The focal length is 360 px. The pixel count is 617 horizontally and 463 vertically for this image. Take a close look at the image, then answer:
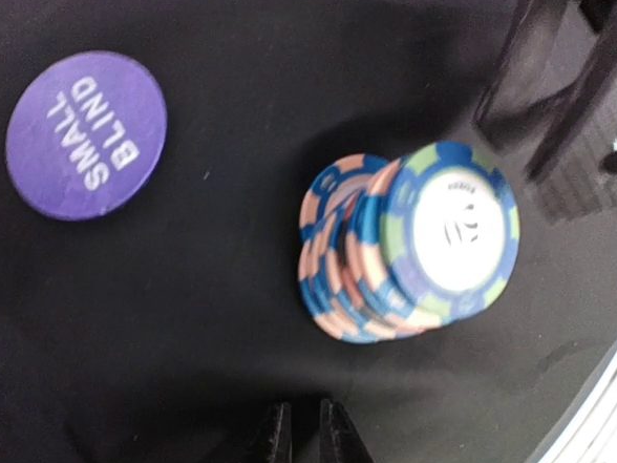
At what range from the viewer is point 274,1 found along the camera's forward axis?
9.8 centimetres

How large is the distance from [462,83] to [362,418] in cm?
12.2

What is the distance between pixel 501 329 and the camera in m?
0.12

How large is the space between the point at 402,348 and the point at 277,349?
0.04 metres

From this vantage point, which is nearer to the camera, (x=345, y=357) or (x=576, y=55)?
(x=345, y=357)

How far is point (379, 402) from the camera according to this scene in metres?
0.10

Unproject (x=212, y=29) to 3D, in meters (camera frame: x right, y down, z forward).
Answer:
(-0.028, -0.060, 0.092)

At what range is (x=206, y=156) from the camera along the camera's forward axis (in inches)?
3.57

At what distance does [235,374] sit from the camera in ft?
0.30

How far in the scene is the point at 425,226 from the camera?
0.231ft

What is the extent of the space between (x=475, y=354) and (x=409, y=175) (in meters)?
0.08

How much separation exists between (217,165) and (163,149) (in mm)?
15

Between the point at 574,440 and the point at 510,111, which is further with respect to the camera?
the point at 574,440

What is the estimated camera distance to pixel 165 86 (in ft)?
0.29

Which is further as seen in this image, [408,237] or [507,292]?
[507,292]

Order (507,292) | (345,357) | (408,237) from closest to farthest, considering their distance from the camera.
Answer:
(408,237) < (345,357) < (507,292)

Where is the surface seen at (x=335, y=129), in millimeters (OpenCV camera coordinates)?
(8, -30, 102)

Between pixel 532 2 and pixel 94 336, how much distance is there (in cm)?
14.8

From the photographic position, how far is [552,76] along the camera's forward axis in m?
0.14

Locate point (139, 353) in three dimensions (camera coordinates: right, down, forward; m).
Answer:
(-0.045, 0.032, 0.083)

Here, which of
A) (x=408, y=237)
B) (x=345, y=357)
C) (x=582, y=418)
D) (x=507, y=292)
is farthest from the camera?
(x=582, y=418)

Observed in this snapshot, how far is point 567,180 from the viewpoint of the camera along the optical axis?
5.9 cm

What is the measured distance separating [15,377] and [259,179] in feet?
0.30
